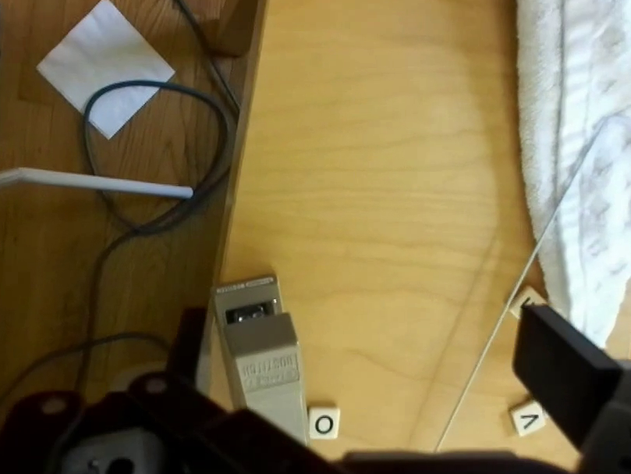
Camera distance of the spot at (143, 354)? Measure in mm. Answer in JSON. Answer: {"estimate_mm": 1049}
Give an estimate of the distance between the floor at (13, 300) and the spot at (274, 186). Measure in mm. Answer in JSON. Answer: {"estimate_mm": 867}
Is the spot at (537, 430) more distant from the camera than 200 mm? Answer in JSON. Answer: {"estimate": true}
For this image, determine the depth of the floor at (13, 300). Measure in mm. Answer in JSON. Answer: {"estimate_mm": 978}
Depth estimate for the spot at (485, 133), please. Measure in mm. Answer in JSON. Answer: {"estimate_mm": 321}
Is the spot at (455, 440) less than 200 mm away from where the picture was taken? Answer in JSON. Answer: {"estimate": false}
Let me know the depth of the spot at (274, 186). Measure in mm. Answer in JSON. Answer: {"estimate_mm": 299}
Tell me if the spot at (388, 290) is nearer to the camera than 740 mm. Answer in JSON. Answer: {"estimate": true}
